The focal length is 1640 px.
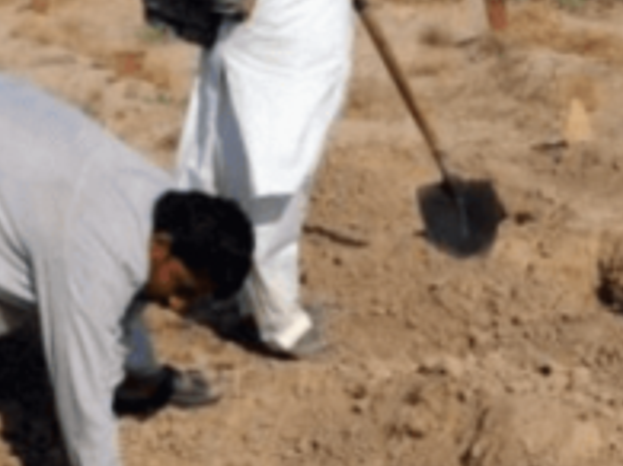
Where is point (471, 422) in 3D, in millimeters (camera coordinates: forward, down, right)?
(4036, 470, 395)

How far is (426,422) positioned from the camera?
4.06 meters

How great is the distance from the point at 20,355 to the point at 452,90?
161 inches

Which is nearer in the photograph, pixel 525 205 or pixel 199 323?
pixel 199 323

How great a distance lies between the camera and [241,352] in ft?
15.2

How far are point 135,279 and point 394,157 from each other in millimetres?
3547

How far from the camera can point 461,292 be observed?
4990 millimetres

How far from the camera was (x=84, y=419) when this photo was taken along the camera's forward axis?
10.7 feet

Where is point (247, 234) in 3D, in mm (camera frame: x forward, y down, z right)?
(3016, 3, -115)

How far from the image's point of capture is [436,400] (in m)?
4.11

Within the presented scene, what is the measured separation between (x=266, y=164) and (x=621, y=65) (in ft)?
15.5

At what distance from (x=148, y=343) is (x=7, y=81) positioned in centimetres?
95

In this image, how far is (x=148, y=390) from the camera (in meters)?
4.19

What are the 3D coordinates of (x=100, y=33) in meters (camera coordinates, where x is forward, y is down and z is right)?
(10.31, -1.24, -1.30)

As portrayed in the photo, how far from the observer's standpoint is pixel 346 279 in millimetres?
5195

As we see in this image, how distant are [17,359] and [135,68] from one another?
412cm

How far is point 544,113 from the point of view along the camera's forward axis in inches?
300

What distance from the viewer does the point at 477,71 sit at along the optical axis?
8.59 m

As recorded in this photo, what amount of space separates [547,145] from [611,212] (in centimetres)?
105
